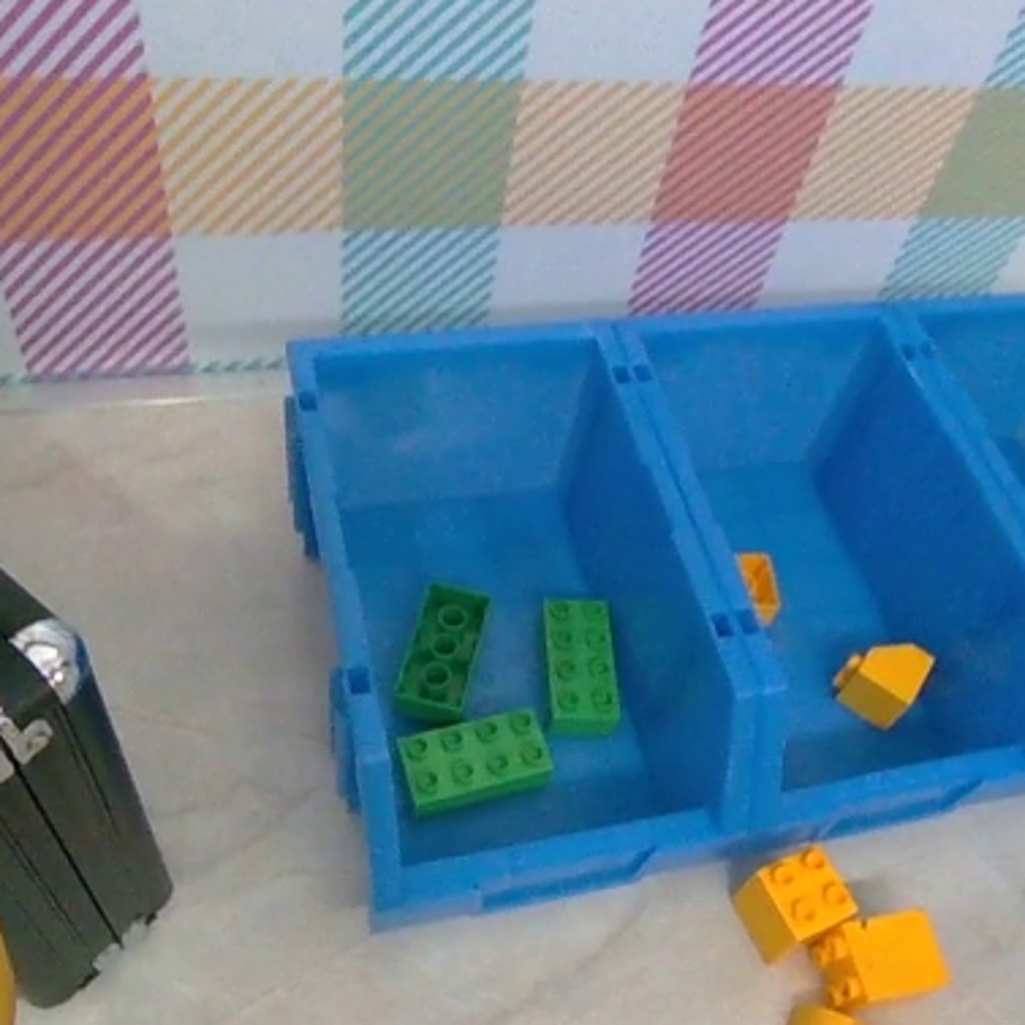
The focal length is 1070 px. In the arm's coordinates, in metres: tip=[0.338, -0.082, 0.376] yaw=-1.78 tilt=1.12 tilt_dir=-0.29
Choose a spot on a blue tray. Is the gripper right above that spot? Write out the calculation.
Blue tray: pixel (547, 857)
Spot straight below the gripper: below the picture
Error right in the picture ≈ 0.054 m
Error up in the picture ≈ 0.130 m
Picture right, in the arm's axes = (cos(yaw), sin(yaw)) = (cos(-1.78), sin(-1.78)) = (-0.208, -0.978)
Picture up, in the arm's axes = (-sin(yaw), cos(yaw)) = (0.978, -0.208)
Move = error right × picture right + error up × picture up = 0.054 × (-0.208, -0.978) + 0.130 × (0.978, -0.208) = (0.116, -0.080) m
Goal = tip + move = (0.338, -0.082) + (0.116, -0.080) = (0.454, -0.162) m
Length of the move = √(0.116² + (-0.080)²) = 0.141 m
Lined up (within 0.02 m)? 0.141 ≥ 0.02, so no
